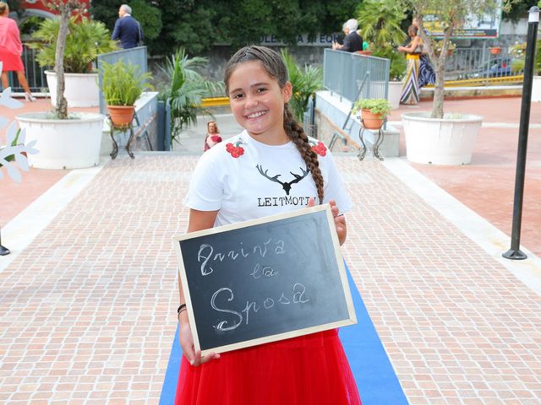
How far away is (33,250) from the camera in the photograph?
6.21m

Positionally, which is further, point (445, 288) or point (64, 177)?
point (64, 177)

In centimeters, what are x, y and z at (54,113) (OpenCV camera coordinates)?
(-294, -122, 988)

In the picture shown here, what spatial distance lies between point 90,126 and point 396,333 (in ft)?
20.7

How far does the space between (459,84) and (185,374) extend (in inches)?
941

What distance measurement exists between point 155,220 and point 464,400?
13.8ft

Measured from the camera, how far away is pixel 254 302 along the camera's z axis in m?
2.29

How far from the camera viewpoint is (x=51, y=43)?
51.2ft

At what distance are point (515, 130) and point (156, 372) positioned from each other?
1164 cm

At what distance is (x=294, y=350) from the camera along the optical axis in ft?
7.79

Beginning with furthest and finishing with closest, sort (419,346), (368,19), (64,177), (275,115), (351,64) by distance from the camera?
(368,19) > (351,64) > (64,177) > (419,346) > (275,115)

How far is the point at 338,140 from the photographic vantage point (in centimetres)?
1368

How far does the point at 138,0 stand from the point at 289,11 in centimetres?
669

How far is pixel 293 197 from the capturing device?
2389 mm

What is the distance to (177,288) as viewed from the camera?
534 centimetres

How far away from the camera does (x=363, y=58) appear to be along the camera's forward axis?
1281 cm

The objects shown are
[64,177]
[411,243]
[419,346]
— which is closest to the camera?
[419,346]

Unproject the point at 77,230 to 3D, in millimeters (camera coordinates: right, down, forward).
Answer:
(-1816, 266, 6816)

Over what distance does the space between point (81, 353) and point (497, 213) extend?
4.97m

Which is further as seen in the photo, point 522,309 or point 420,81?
point 420,81

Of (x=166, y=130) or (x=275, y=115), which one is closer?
(x=275, y=115)

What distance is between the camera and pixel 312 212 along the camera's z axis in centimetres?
227

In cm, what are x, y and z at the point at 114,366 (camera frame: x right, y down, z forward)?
(-88, 92, 407)
